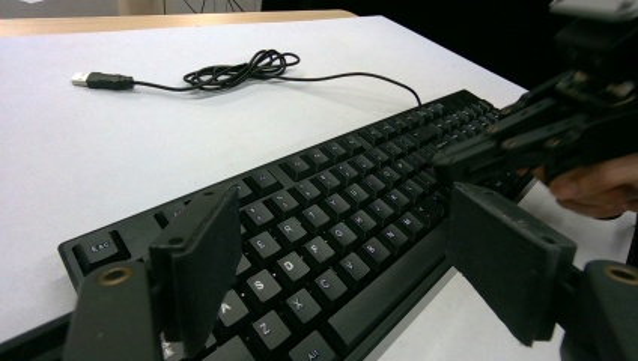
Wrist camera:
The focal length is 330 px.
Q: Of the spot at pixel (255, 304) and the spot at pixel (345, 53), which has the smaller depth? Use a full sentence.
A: Weighing the spot at pixel (255, 304) against the spot at pixel (345, 53) for camera distance, the nearer is the spot at pixel (255, 304).
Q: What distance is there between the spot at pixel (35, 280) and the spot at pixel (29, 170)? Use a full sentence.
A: The distance separating the spot at pixel (35, 280) and the spot at pixel (29, 170) is roughly 8.3 centimeters.
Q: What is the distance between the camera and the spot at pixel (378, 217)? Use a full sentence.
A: From the look of it, the spot at pixel (378, 217) is 21.1 centimeters from the camera.
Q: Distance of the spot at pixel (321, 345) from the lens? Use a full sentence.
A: Along the camera's viewing axis, the spot at pixel (321, 345) is 14.6 centimeters out.
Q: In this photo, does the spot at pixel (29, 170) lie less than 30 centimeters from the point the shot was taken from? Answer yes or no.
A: Yes
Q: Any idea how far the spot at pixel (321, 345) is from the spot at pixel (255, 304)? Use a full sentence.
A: The segment joining the spot at pixel (321, 345) and the spot at pixel (255, 304) has a length of 3.5 centimeters.
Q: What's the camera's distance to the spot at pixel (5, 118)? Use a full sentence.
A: The image puts the spot at pixel (5, 118) at a depth of 22.9 centimeters.
